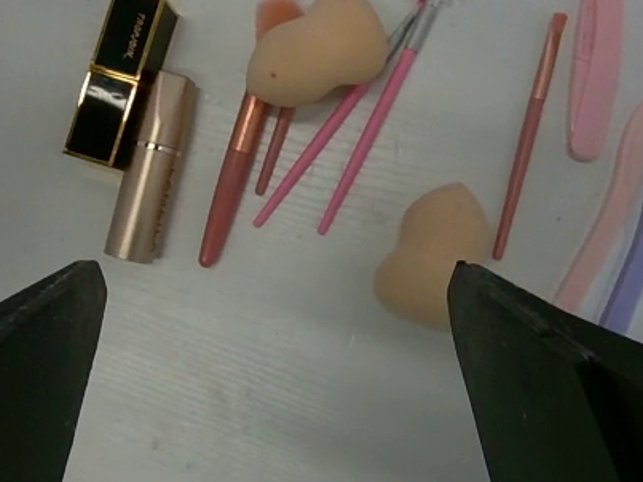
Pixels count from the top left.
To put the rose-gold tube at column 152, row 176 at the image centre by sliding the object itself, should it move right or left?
right
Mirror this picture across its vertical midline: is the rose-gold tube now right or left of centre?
right
